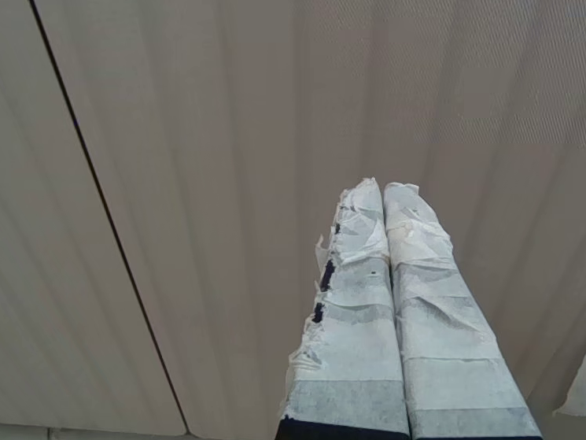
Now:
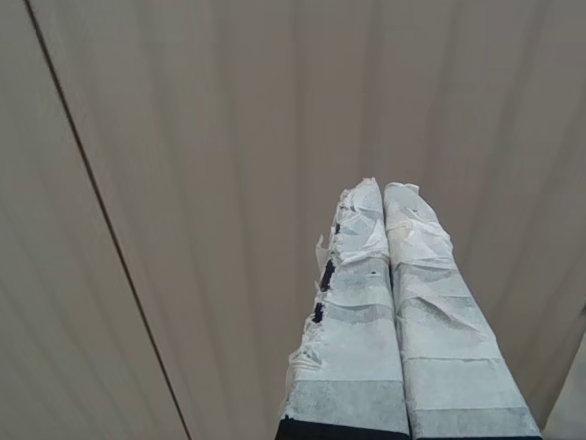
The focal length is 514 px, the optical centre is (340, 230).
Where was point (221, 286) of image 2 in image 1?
[214, 232]
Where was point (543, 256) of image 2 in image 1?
[573, 192]
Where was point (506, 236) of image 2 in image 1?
[533, 167]
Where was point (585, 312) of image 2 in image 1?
out of view
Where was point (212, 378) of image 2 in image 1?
[206, 343]
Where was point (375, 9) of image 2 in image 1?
out of view
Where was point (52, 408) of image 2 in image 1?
[35, 380]
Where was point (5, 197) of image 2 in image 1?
out of view
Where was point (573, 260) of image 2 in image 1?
out of view
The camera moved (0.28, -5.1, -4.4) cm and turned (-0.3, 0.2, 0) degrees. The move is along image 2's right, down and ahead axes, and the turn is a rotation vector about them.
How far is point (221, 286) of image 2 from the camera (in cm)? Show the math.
Same point in image 1: (214, 232)
Lens distortion: small
Without the rotation = (214, 232) rotated by (0.3, -0.2, 0) degrees = (212, 229)
Parallax in y = 229 - 286 = -57 px
Pixels from centre = 229 - 230 = -1 px
Depth = (focal length * move down - pixels from centre * move ahead) / parallax = (514 * (-5.1) - (-1) * (-4.4)) / (-57) = (-2621.4 - 4.4) / (-57) = -2625.8 / (-57) = 46.1 cm
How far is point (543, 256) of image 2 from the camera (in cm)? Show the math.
Same point in image 1: (573, 192)
Lens distortion: small
Without the rotation = (573, 192) rotated by (0.3, -0.2, 0) degrees = (571, 189)
Parallax in y = 189 - 256 = -67 px
Pixels from centre = 189 - 230 = -41 px
Depth = (focal length * move down - pixels from centre * move ahead) / parallax = (514 * (-5.1) - (-41) * (-4.4)) / (-67) = (-2621.4 - 180.4) / (-67) = -2801.8 / (-67) = 41.8 cm
